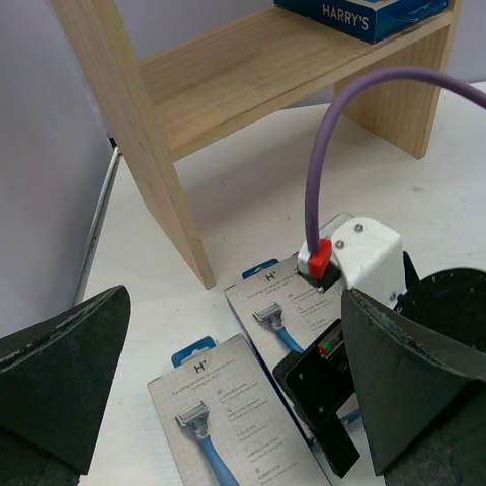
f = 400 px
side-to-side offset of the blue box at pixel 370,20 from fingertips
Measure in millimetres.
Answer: Right 125 mm.
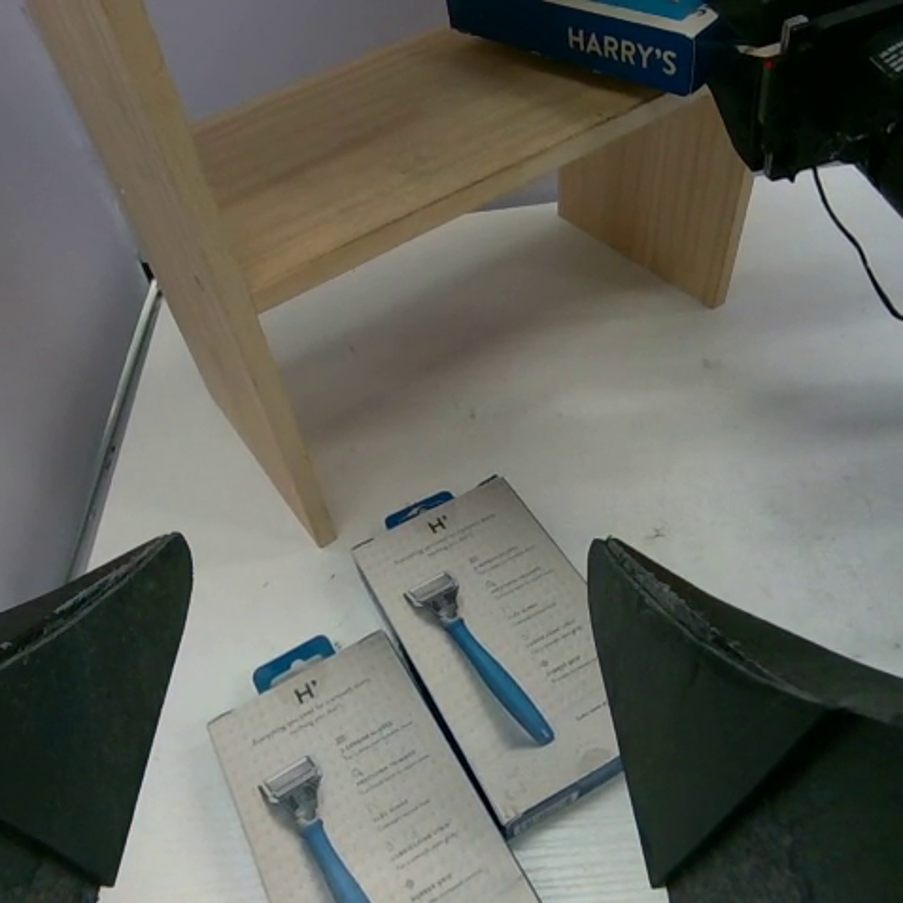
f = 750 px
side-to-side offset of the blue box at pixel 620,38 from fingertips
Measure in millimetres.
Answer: Right 113 mm.
